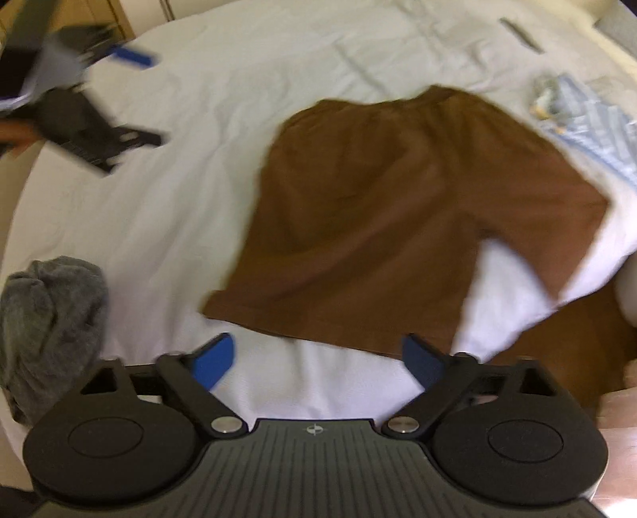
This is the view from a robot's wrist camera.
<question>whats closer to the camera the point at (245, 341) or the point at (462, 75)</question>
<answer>The point at (245, 341).</answer>
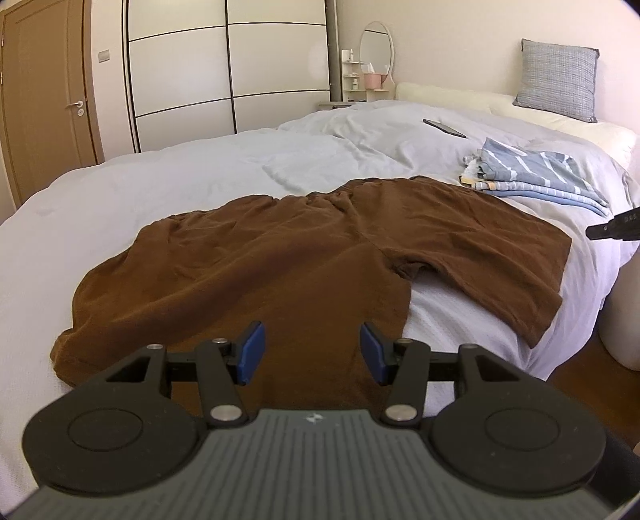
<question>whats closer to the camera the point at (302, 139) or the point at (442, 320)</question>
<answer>The point at (442, 320).</answer>
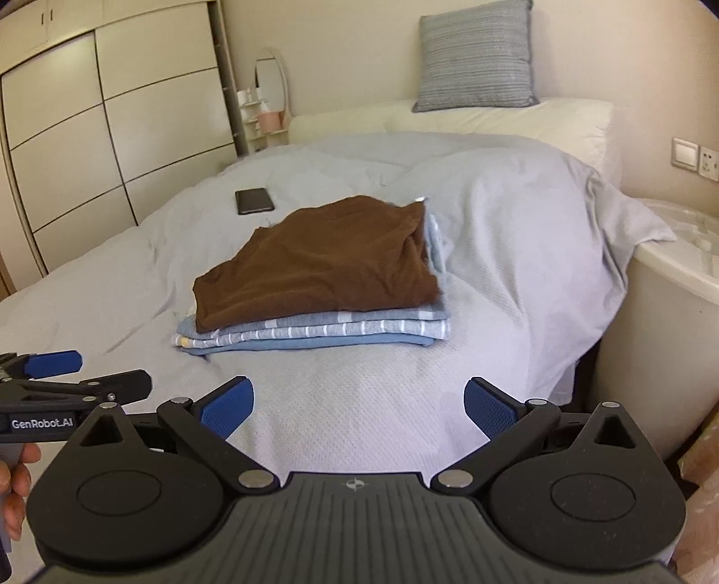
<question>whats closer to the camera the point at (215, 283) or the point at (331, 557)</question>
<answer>The point at (331, 557).</answer>
